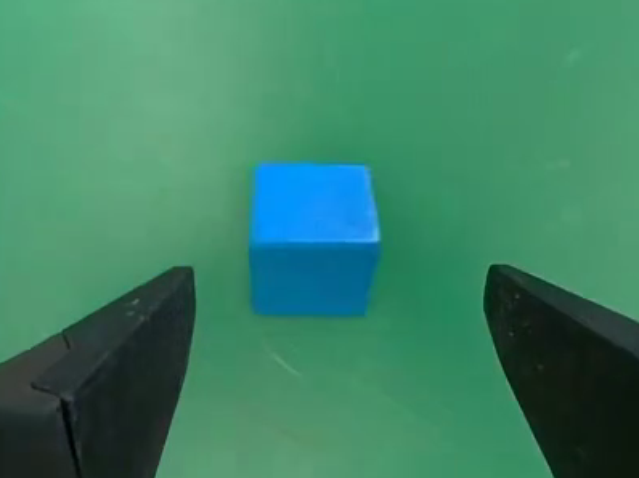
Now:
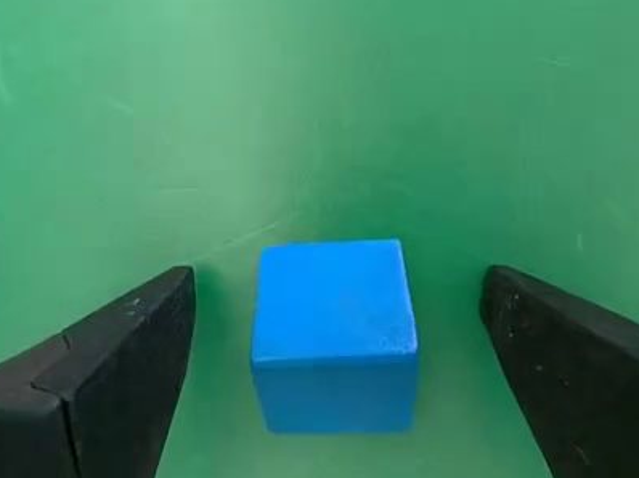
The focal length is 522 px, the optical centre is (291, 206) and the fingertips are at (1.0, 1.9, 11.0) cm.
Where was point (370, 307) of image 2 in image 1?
[343, 211]
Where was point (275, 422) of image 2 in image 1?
[263, 301]
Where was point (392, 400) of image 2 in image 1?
[357, 283]
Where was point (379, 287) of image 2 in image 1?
[350, 198]
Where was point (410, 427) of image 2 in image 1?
[370, 311]
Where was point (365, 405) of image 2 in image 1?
[332, 283]
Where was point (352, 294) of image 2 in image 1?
[325, 197]
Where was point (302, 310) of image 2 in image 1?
[288, 205]
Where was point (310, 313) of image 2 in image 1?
[294, 208]
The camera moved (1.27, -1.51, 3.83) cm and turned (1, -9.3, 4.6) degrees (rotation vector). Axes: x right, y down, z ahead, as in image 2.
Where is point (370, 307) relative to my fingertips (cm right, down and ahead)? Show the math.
Same point in image 1: (343, 211)
Lens distortion: small
Without the rotation = (343, 211) rotated by (-1, 9.3, -4.6) degrees = (431, 213)
Parallax in y = 213 − 307 = -94 px
Pixels from centre = 213 − 206 = 7 px
Depth = (focal length × move down − pixels from centre × move ahead) ÷ parallax = (522 × (-1.51) − 7 × 3.83) ÷ (-94) = (-788.22 − 26.81) ÷ (-94) = -815.03 ÷ (-94) = 8.7 cm
Right of the camera = (x − centre x) × depth ÷ focal length = (370 − 291) × 8.7 ÷ 522 = 1.3 cm
Down from the camera = (y − centre y) × depth ÷ focal length = (307 − 206) × 8.7 ÷ 522 = 1.7 cm
Offset = (right, down, depth) − fingertips = (1.3, 1.7, 8.7) − (1.0, 1.9, 11.0) = (0.3, -0.2, -2.3) cm
Would the fingertips close on that exact spot? yes
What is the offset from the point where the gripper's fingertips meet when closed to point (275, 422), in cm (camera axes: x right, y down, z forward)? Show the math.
Same point in image 1: (263, 301)
Lens distortion: small
Without the rotation = (263, 301) rotated by (-1, 9.3, -4.6) degrees = (356, 310)
Parallax in y = 310 − 422 = -112 px
Pixels from centre = 310 − 206 = 104 px
Depth = (focal length × move down − pixels from centre × move ahead) ÷ parallax = (522 × (-1.51) − 104 × 3.83) ÷ (-112) = (-788.22 − 398.32) ÷ (-112) = -1186.54 ÷ (-112) = 10.6 cm
Right of the camera = (x − centre x) × depth ÷ focal length = (275 − 291) × 10.6 ÷ 522 = -0.3 cm
Down from the camera = (y − centre y) × depth ÷ focal length = (422 − 206) × 10.6 ÷ 522 = 4.4 cm
Offset = (right, down, depth) − fingertips = (-0.3, 4.4, 10.6) − (1.0, 1.9, 11.0) = (-1.3, 2.5, -0.4) cm
Would the fingertips close on that exact spot? no
